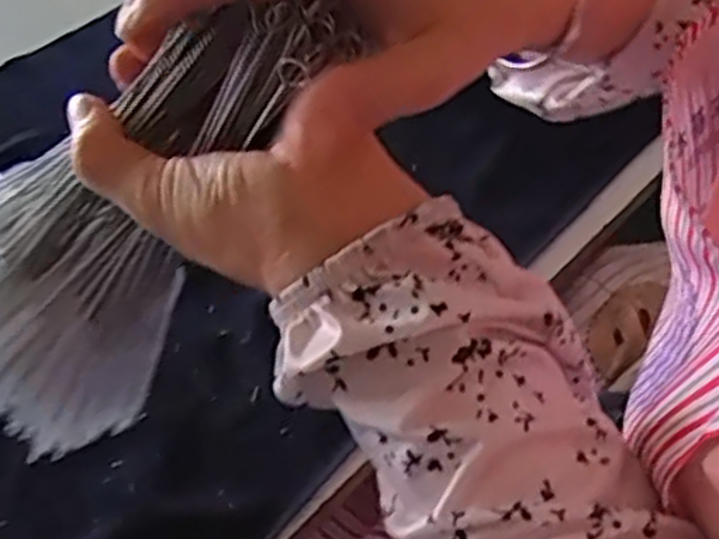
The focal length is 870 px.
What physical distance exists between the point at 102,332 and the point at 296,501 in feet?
0.458

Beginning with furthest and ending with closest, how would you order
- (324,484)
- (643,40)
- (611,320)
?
(611,320), (324,484), (643,40)

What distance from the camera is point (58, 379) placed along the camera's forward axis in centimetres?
33.1

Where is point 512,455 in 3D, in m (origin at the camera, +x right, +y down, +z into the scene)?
(0.044, 0.053, 0.250)

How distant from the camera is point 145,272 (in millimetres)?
320

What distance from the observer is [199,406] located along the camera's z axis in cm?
45.5

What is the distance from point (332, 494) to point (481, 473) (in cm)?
18.5

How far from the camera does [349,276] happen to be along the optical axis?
0.254m

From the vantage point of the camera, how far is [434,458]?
255 millimetres

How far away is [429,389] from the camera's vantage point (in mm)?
252

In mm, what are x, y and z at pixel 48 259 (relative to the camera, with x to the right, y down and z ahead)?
(-114, -4, 321)

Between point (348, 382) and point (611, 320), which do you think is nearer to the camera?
point (348, 382)

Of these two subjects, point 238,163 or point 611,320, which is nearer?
point 238,163

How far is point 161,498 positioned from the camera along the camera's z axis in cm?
41.9

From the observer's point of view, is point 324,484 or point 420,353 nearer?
point 420,353

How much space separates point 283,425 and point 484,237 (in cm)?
21.0

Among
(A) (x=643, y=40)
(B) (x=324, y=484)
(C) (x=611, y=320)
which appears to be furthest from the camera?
(C) (x=611, y=320)

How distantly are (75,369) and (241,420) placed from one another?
0.438ft

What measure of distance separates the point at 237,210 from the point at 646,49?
0.625 ft

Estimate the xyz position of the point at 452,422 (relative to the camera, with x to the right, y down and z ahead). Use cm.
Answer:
(2.7, 4.4, 25.0)

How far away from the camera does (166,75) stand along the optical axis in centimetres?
29.1

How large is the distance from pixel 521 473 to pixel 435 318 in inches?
2.04

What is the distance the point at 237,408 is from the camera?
45.4cm
